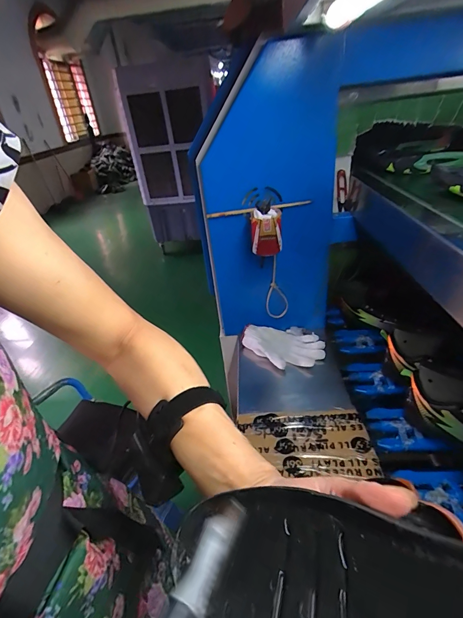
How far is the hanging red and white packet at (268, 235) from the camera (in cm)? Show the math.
Edge pixels: (272, 207), (273, 256)
Real size: about 10.4 cm
Size in pixels = sqrt((273 - 272)^2 + (256 - 207)^2) = 49 px
Focal length: about 330 px
Distance from the camera = focal length * real size / size in pixels = 330 * 10.4 / 49 = 70.0 cm
